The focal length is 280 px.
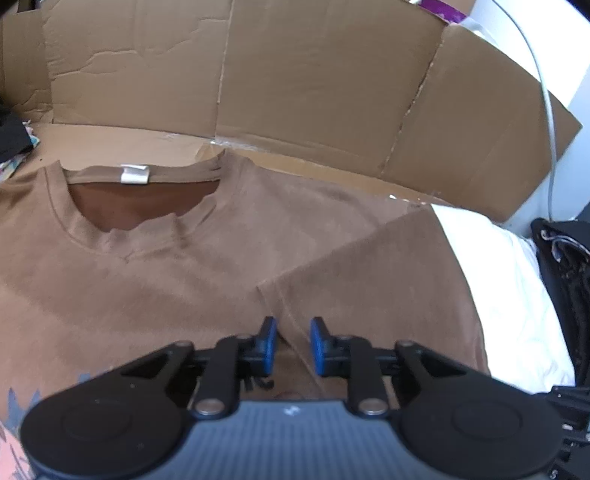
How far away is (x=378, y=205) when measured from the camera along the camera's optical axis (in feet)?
0.86

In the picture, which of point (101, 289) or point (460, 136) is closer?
point (101, 289)

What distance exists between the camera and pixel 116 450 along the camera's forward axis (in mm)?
34

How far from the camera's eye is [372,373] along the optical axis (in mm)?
72

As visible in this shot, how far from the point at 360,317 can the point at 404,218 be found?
123mm

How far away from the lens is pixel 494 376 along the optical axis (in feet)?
0.58

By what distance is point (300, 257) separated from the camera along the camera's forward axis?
203 millimetres

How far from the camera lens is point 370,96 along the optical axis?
26.5 cm

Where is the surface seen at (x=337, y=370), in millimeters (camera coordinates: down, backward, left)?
(48, -92, -16)

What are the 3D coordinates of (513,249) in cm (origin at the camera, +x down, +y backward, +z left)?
(0.6, -27.3, -27.9)

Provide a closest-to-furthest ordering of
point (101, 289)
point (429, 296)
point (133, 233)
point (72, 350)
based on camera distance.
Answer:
1. point (72, 350)
2. point (101, 289)
3. point (133, 233)
4. point (429, 296)

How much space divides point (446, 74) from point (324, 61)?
0.13 meters

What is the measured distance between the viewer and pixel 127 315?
14.2cm

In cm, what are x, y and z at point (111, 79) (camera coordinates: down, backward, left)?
(-21.6, -25.9, 23.8)

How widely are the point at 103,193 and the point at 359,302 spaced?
0.23m

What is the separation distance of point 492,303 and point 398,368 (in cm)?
22.0

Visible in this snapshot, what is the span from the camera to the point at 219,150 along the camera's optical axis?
309mm

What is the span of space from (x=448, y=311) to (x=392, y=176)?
19.3 centimetres

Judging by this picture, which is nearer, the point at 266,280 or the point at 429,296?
the point at 266,280

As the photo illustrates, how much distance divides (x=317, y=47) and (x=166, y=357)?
0.952ft

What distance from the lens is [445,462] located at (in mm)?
33

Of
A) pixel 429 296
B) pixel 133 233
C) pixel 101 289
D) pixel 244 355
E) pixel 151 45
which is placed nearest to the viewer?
pixel 244 355

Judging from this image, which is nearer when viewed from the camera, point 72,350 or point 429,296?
point 72,350
